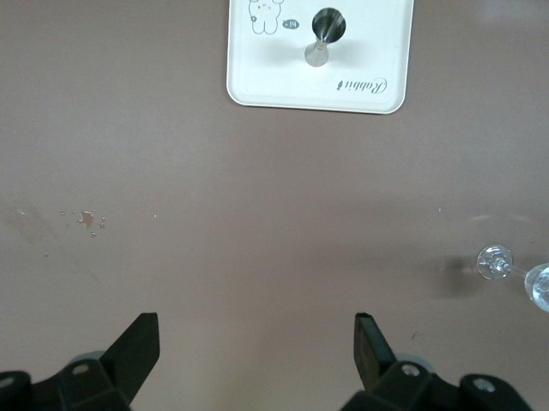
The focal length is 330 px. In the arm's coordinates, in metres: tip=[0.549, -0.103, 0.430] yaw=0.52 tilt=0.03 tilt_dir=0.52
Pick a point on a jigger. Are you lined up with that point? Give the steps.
Jigger: pixel (328, 21)
Going straight down, the gripper lands at: (263, 222)
Gap right in the picture ≈ 0.096 m
Gap up in the picture ≈ 0.292 m
Picture right, in the arm's axes = (cos(yaw), sin(yaw)) = (cos(0.52), sin(0.52)) = (0.868, 0.497)
Picture up, in the arm's axes = (-sin(yaw), cos(yaw)) = (-0.497, 0.868)
Move = gap right × picture right + gap up × picture up = 0.096 × (0.868, 0.497) + 0.292 × (-0.497, 0.868) = (-0.062, 0.301) m
Goal = tip + move = (0.549, -0.103) + (-0.062, 0.301) = (0.487, 0.198) m
Length of the move = √((-0.062)² + 0.301²) = 0.307 m
Lined up (within 0.02 m)? 0.307 ≥ 0.02, so no
